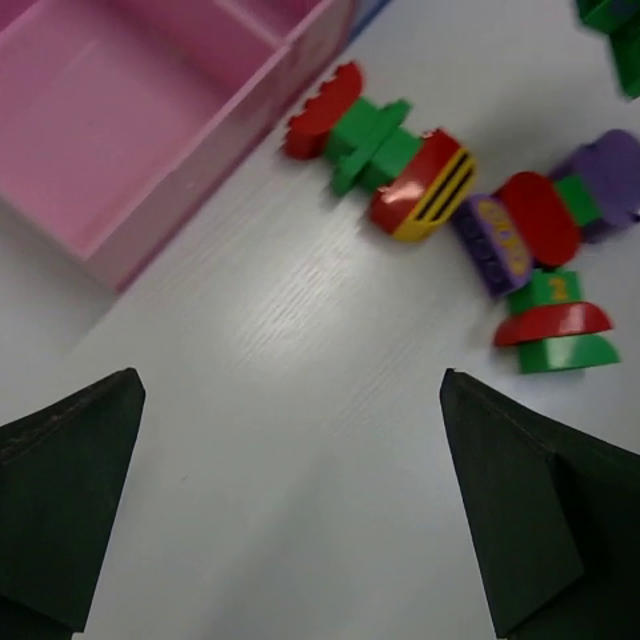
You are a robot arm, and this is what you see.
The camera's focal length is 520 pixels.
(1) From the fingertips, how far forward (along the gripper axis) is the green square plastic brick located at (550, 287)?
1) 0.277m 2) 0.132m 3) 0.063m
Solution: 2)
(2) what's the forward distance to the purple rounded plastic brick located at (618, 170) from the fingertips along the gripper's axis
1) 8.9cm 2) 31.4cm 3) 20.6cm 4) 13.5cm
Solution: 3)
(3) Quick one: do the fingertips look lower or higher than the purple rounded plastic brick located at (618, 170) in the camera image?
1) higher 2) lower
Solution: 2)
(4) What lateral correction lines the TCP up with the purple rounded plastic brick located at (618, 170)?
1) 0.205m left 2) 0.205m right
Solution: 2)
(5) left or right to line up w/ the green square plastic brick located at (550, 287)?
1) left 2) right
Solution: 2)
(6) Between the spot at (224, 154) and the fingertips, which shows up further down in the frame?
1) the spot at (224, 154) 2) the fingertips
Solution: 2)
